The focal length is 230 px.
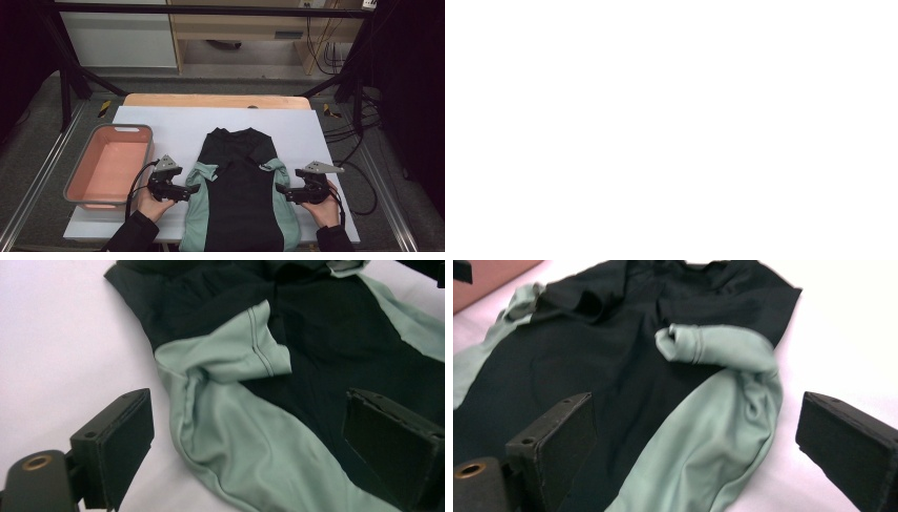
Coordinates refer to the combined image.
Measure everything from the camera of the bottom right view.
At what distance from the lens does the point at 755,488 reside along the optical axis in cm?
13.5

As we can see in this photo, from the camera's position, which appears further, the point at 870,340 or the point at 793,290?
the point at 793,290

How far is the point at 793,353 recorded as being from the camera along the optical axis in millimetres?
190

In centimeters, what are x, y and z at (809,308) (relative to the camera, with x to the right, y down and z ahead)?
(12.9, -7.4, 21.8)

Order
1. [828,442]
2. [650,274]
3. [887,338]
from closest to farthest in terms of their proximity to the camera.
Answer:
[828,442] → [887,338] → [650,274]

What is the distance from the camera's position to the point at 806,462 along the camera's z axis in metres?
0.139

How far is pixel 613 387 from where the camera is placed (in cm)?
18.3

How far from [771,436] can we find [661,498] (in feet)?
0.252

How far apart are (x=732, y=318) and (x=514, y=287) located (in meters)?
0.349

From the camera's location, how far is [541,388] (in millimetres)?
196

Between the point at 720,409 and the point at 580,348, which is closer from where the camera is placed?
the point at 720,409

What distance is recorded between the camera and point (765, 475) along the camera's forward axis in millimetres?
139

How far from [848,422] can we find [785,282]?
22.1cm

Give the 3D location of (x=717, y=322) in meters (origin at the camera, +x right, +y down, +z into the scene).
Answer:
(0.041, -0.060, 0.217)

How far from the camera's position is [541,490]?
0.060 metres

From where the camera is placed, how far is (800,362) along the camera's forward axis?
0.602ft

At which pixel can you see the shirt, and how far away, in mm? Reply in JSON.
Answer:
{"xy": [589, 349], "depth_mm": 211}

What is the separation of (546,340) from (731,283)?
0.203 m
